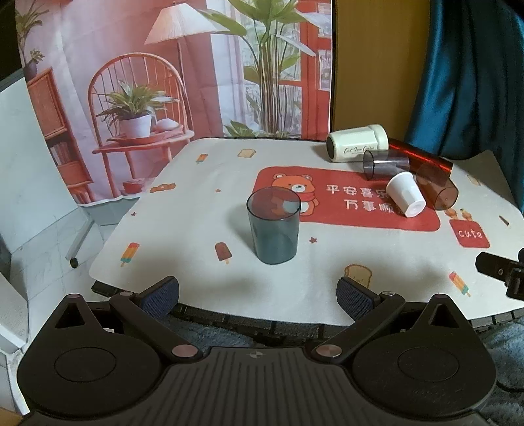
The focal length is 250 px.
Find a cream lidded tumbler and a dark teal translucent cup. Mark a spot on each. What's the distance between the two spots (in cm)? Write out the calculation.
Cream lidded tumbler: pixel (356, 142), depth ≈ 49.6 cm
Dark teal translucent cup: pixel (273, 227), depth ≈ 29.4 cm
Gap across the image ≈ 27.3 cm
Depth gap = 49.6 - 29.4 = 20.2 cm
Straight-line distance = √(gap across the image² + depth gap²) = √(27.3² + 20.2²) = 34.0 cm
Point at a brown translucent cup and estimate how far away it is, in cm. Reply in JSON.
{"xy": [437, 188], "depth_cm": 38.2}
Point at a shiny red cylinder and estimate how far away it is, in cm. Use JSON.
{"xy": [421, 156], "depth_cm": 45.8}
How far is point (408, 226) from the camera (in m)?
0.380
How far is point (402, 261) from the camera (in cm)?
32.9
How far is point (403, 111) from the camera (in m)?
0.564
